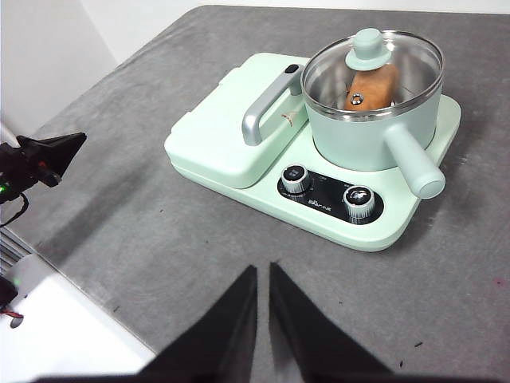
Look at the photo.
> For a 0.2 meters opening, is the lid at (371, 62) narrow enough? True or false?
true
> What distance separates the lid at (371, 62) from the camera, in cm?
39 centimeters
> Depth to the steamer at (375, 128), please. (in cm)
38 centimeters
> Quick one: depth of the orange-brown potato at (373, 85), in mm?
404 millimeters
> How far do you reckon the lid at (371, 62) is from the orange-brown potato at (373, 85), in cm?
3 centimeters
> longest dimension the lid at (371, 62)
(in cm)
15 centimeters
